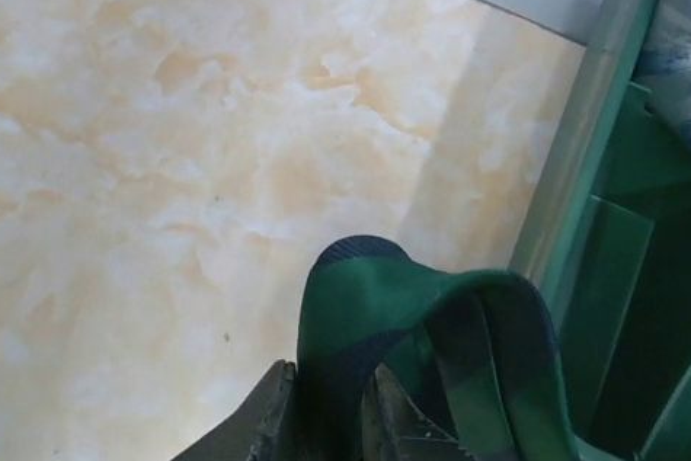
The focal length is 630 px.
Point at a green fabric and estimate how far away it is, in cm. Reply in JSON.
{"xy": [453, 327], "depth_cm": 15.5}
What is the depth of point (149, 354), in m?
0.249
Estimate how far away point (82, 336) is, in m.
0.248
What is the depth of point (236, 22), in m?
0.276
